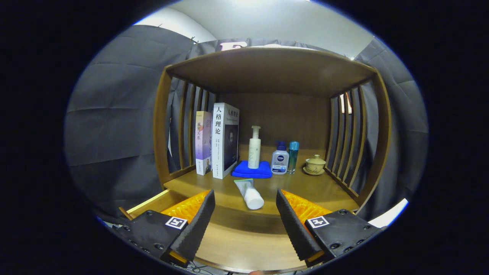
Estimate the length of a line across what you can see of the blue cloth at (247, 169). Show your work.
True size ≈ 12.5 cm
Endpoints: (233, 169), (270, 169)
Size in pixels = 270 − 233 = 37 px
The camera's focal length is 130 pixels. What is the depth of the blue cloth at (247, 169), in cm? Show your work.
Depth = focal length × true size / size in pixels = 130 × 12.5 / 37 = 43.9 cm
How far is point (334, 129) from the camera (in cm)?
43.5
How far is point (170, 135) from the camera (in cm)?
82.2
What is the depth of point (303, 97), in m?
0.492
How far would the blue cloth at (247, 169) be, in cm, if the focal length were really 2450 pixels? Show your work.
Depth = focal length × true size / size in pixels = 2450 × 12.5 / 37 = 827.7 cm
